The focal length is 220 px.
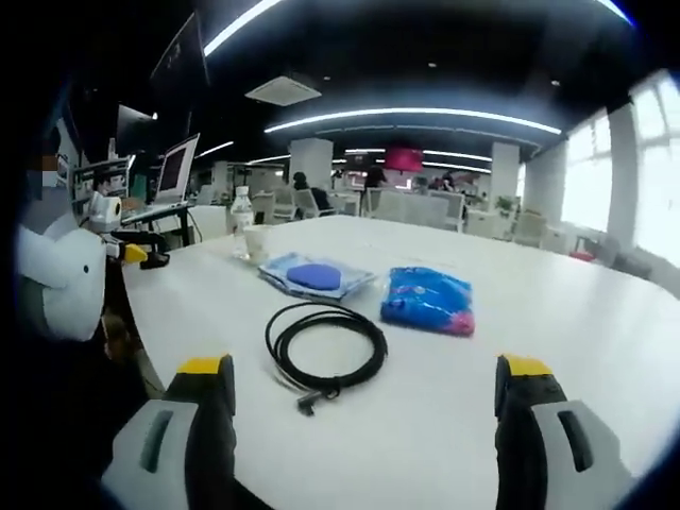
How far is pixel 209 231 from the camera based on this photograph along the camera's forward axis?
1790 mm

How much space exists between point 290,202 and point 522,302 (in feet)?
10.923

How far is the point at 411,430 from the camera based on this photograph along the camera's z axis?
0.479 ft

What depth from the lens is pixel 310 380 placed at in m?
0.188

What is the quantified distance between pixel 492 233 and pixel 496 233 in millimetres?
66

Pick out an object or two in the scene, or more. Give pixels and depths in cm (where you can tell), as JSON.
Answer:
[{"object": "blue-lidded tray", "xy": [316, 277], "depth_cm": 41.0}, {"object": "coiled black cable", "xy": [325, 347]}, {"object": "blue pouch", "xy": [427, 300], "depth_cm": 29.7}]

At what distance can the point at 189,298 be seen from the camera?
312 mm

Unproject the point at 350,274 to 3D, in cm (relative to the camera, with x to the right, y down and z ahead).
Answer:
(-1.8, 3.0, 42.4)

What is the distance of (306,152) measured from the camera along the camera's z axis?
438.0 cm

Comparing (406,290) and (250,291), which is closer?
(406,290)

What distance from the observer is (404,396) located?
0.185 m

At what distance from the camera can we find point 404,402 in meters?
0.178

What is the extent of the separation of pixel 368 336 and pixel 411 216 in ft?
4.177

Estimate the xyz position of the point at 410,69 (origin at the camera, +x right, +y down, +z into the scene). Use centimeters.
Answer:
(68.8, -257.4, 218.8)

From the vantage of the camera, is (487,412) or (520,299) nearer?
(487,412)

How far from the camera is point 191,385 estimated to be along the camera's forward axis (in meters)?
0.061

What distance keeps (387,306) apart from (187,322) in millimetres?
298

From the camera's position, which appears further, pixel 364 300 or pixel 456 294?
pixel 364 300
